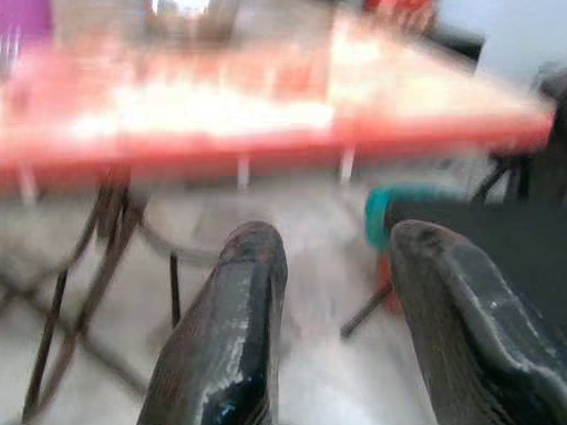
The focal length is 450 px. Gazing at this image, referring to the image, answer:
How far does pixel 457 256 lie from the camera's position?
73mm

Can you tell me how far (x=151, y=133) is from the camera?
0.250 m

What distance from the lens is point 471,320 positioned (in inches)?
2.45

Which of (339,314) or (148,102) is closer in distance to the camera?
(148,102)

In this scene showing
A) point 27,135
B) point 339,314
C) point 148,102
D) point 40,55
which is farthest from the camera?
point 339,314

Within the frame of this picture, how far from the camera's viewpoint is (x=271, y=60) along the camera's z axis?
365 mm

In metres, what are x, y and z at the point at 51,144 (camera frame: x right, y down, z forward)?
(-0.125, -0.037, 0.239)

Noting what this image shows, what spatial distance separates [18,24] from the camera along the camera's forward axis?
40.3cm

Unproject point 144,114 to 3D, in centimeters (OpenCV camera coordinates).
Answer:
(-8.1, -5.7, 26.0)

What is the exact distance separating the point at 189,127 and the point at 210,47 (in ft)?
0.531

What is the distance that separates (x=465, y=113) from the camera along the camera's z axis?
29.0cm

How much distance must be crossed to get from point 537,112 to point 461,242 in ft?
0.934

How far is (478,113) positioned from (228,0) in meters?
0.257

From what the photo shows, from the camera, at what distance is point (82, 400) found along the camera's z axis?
0.922 meters

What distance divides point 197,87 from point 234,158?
0.067m

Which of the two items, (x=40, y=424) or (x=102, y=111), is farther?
(x=40, y=424)

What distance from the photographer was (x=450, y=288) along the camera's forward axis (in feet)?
0.223

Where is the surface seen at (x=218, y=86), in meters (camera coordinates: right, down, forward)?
(-0.045, -0.086, 0.306)

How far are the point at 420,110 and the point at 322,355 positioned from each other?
85.9 centimetres

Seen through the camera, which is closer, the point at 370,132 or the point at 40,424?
the point at 370,132

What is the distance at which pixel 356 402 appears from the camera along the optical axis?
37.15 inches

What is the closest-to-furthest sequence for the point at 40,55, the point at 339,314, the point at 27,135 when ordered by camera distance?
1. the point at 27,135
2. the point at 40,55
3. the point at 339,314

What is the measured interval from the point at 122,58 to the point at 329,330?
0.900 metres
